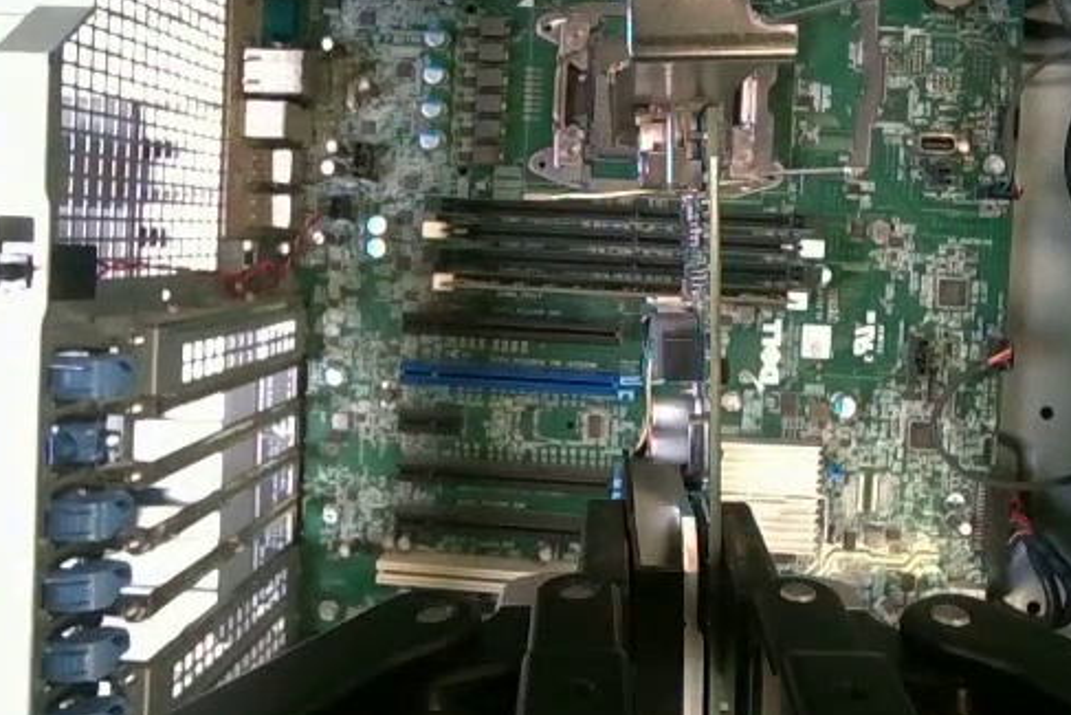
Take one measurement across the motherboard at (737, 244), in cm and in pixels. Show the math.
Actual size ≈ 28.9 cm
Edge pixels: (297, 253), (1010, 240)
Size in the image = √((1010 − 297)² + (253 − 240)²) = 713 px
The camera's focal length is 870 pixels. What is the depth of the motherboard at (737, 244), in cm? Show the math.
Depth = focal length × actual size / size in the image = 870 × 28.9 / 713 = 35.3 cm
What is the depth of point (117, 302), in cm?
26.0
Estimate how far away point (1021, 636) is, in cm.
9.6
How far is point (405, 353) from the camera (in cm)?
35.9
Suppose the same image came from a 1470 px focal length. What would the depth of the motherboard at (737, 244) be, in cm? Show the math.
Depth = focal length × actual size / size in the image = 1470 × 28.9 / 713 = 59.6 cm
